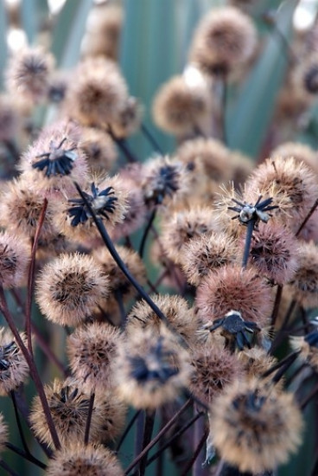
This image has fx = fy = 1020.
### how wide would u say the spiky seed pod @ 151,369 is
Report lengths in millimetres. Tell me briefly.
The true width of the spiky seed pod @ 151,369 is 25 mm.

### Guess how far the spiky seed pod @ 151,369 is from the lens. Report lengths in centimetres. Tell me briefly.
Looking through the camera, the spiky seed pod @ 151,369 is about 31.2 cm away.

